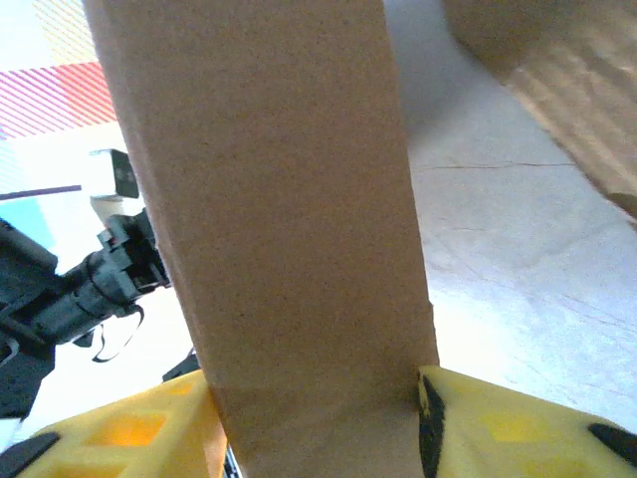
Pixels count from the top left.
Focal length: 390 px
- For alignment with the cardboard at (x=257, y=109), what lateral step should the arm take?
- 0.5in to the left, more or less.
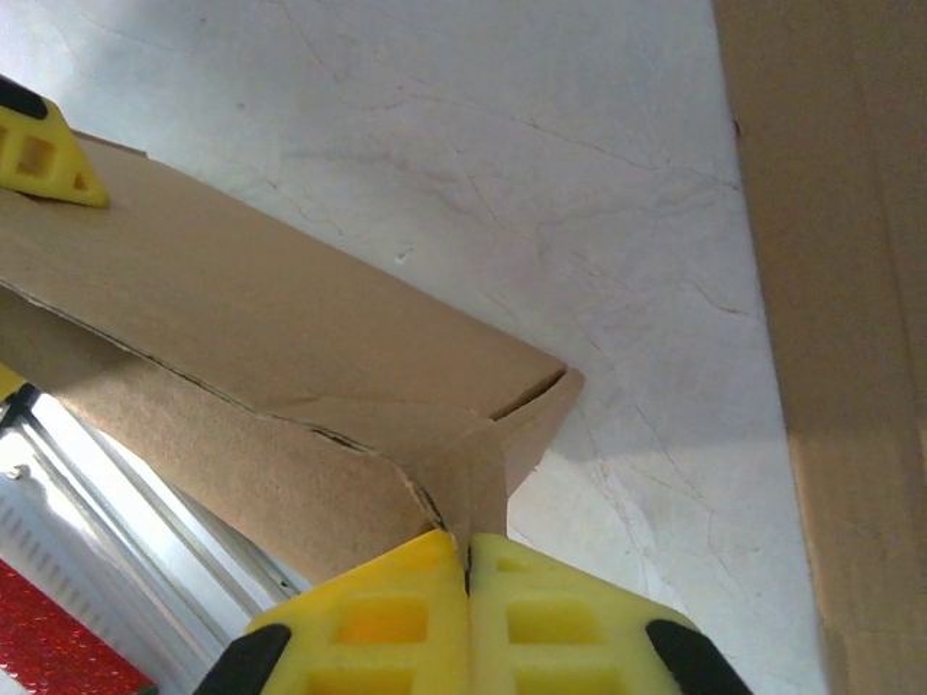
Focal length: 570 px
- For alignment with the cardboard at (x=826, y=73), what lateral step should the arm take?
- 6.0in to the right, more or less.
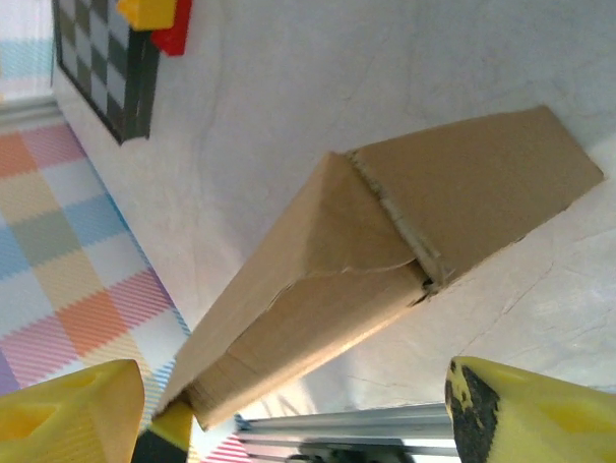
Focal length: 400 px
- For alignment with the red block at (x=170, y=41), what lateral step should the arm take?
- 4.8in to the left, more or less.
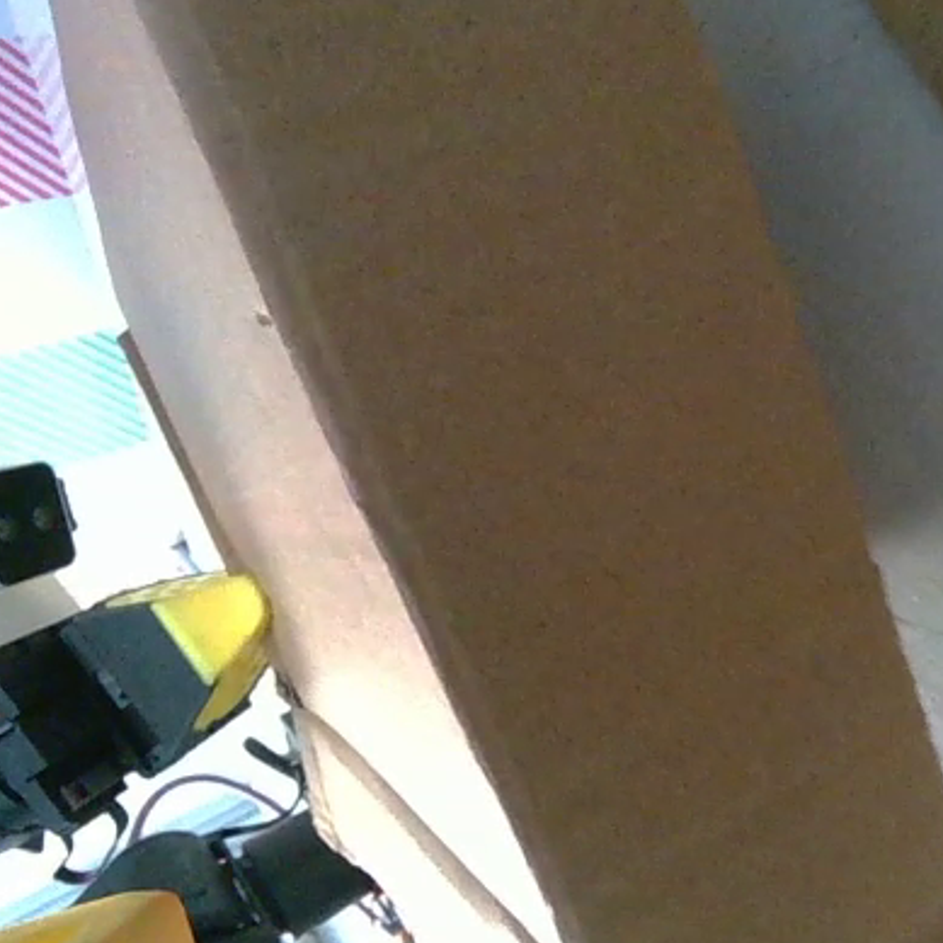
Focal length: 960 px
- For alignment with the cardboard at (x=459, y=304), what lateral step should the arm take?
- 0.5in to the left, more or less.
